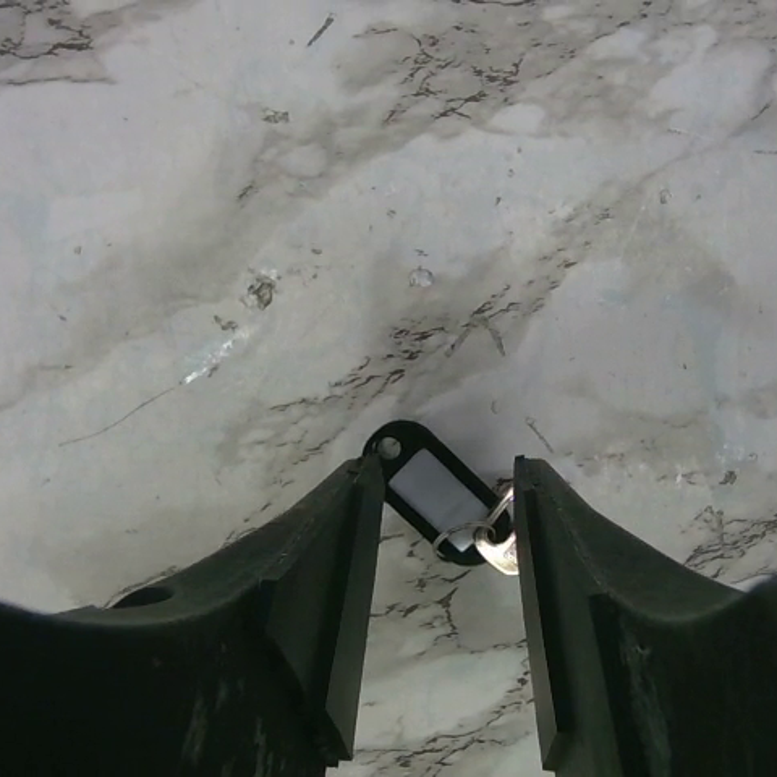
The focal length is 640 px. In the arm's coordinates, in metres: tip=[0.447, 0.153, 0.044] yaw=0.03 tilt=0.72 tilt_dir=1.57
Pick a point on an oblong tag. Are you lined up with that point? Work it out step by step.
Oblong tag: pixel (426, 489)
Spot straight below the gripper: (446, 452)
Gap right in the image ≈ -0.005 m
Gap up in the image ≈ -0.011 m
Image right, in the arm's axes = (cos(yaw), sin(yaw)) = (cos(0.03), sin(0.03)) = (1.000, 0.030)
Image up, in the arm's axes = (-sin(yaw), cos(yaw)) = (-0.030, 1.000)
Move = gap right × image right + gap up × image up = -0.005 × (1.000, 0.030) + (-0.011) × (-0.030, 1.000) = (-0.005, -0.011) m
Target = tip + move = (0.447, 0.153) + (-0.005, -0.011) = (0.442, 0.142) m
Distance to move = √((-0.005)² + (-0.011)²) = 0.012 m
Lined up (within 0.02 m)? 0.012 < 0.02, so yes
